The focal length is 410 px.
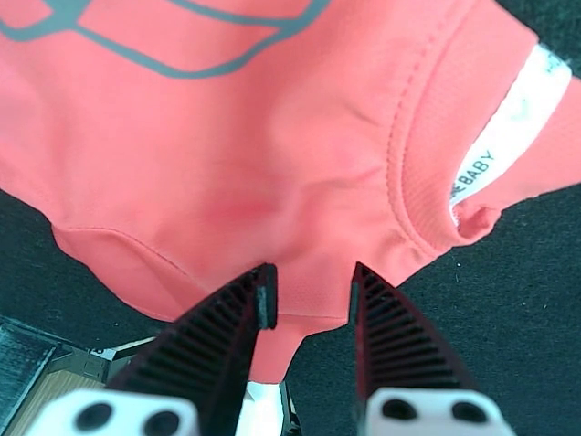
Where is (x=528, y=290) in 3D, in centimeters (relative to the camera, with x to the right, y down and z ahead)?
(10.8, 3.3, 19.1)

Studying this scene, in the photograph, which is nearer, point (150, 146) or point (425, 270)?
point (150, 146)

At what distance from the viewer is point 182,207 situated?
15.3 centimetres

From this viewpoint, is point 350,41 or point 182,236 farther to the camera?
point 182,236

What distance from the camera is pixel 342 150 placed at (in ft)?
0.394

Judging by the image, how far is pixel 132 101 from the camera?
5.29 inches

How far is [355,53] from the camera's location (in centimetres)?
10.4

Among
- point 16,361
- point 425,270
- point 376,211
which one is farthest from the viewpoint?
point 16,361

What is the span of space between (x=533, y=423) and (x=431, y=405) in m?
0.250

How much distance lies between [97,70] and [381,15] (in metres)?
0.089

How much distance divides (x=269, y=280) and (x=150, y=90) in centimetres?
7.1

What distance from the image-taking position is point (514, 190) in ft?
0.401

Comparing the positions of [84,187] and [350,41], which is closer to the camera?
[350,41]

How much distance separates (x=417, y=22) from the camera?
0.317 feet

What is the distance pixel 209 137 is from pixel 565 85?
10.1 cm

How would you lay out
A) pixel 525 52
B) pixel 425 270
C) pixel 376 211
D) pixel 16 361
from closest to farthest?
1. pixel 525 52
2. pixel 376 211
3. pixel 425 270
4. pixel 16 361

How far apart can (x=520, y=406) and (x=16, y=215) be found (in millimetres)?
301

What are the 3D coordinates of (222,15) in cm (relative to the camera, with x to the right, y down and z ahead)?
(-1.9, -5.6, 11.4)

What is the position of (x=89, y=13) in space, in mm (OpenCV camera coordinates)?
(-59, -60, 121)

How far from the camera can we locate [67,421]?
72 mm

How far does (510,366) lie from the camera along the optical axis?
0.230 metres

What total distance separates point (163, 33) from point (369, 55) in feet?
0.201

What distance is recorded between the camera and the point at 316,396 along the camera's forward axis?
10.66 inches
